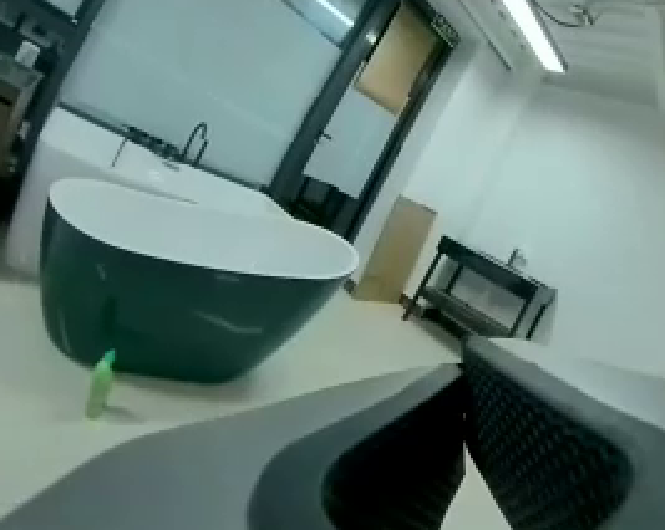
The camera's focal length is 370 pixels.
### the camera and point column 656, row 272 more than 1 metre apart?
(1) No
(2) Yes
2

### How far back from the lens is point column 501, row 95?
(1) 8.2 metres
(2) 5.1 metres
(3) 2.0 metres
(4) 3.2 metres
4

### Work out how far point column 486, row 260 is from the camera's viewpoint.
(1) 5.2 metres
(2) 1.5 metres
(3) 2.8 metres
3

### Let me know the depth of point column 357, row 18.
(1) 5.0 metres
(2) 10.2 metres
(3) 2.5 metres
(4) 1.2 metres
3

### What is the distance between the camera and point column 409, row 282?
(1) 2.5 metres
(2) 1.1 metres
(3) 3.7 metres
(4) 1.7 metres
3

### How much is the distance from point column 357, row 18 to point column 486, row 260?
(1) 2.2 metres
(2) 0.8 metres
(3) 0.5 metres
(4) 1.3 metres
1

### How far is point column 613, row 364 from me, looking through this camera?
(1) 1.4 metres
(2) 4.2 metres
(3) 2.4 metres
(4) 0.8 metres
3

